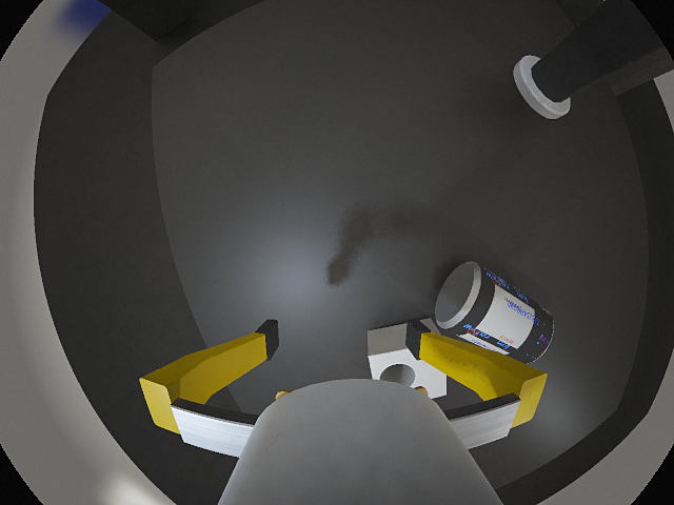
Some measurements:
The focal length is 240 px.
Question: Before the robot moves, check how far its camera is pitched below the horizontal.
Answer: 81 degrees

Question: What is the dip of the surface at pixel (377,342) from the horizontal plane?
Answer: 90 degrees

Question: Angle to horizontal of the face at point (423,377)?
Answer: 0 degrees

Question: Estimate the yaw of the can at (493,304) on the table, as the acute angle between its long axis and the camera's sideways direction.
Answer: 27 degrees

